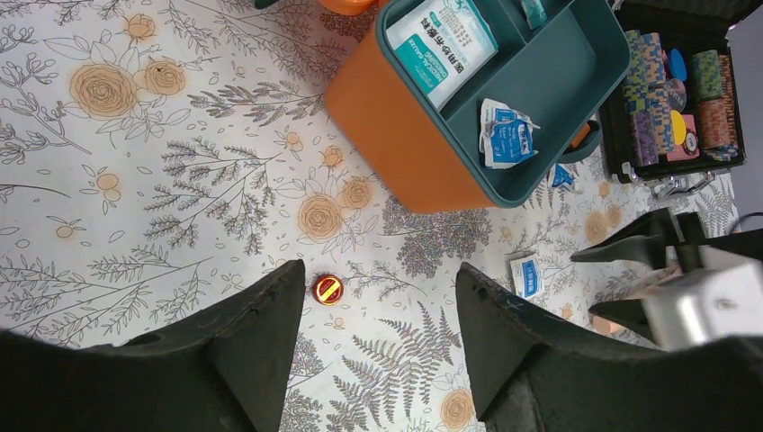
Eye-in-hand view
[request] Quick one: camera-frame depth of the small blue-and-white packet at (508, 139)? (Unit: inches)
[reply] Roughly 11 in
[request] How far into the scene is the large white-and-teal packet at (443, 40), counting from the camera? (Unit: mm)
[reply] Roughly 265 mm
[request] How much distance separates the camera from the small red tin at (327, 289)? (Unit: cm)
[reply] Roughly 33 cm
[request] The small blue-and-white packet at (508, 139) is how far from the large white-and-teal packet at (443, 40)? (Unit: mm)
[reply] Roughly 86 mm
